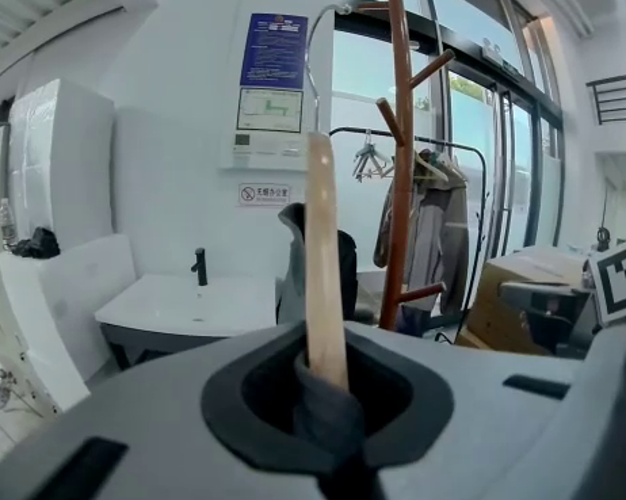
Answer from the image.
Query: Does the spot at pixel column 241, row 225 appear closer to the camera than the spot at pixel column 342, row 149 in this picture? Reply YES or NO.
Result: YES
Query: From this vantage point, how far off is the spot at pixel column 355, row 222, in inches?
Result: 54.7 inches
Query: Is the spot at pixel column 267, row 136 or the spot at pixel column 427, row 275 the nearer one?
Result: The spot at pixel column 267, row 136
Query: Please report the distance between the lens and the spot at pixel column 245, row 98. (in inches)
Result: 30.6 inches
